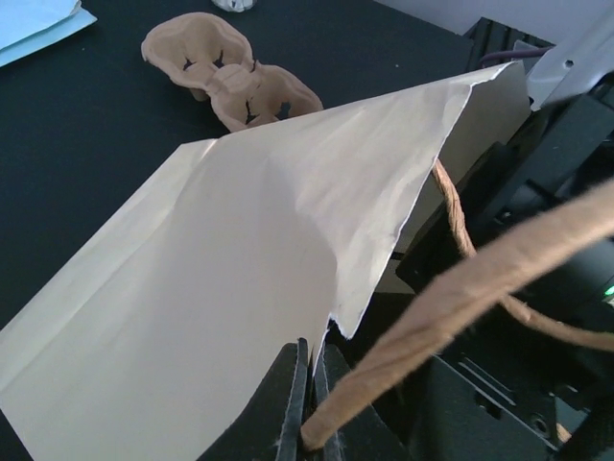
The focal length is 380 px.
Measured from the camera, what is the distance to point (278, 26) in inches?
19.98

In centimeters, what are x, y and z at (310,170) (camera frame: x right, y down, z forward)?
(0.1, -2.6, 15.9)

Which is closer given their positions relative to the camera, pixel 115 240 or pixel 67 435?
pixel 67 435

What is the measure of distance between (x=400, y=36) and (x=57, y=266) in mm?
516

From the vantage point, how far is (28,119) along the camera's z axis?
0.396 meters

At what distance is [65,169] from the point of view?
1.243 feet

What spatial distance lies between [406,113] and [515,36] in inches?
22.66

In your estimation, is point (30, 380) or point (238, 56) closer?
point (30, 380)

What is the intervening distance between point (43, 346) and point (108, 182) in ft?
0.549

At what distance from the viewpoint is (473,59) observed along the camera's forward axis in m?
0.533

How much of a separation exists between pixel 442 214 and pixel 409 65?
18.03 inches

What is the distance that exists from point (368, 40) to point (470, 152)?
441 mm

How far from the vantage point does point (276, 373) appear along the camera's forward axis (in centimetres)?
7.3

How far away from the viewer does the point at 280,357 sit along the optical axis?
0.265ft

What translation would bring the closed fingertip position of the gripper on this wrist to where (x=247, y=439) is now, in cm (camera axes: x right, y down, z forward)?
(-0.9, -0.4, -4.3)

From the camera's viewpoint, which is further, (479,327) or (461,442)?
(479,327)

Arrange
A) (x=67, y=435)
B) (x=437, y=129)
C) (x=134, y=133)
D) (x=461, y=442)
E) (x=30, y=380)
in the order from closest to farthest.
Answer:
(x=461, y=442)
(x=437, y=129)
(x=67, y=435)
(x=30, y=380)
(x=134, y=133)

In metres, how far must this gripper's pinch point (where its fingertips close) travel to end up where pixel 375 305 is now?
0.082

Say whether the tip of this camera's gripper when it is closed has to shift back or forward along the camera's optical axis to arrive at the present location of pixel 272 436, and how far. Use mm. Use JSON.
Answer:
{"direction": "back", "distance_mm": 43}

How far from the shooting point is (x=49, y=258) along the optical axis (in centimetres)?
34.1

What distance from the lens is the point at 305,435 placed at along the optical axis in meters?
0.060

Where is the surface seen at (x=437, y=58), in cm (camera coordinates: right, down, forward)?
(18.3, -24.7, 52.7)

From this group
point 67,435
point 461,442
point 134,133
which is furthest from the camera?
point 134,133

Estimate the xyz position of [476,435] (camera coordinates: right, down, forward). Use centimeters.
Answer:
(4.4, 5.2, 9.6)

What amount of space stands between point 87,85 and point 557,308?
49.0 cm

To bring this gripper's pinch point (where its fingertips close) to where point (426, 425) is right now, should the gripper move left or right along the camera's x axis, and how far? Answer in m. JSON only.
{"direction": "right", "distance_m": 0.030}

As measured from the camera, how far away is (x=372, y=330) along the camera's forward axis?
0.163m
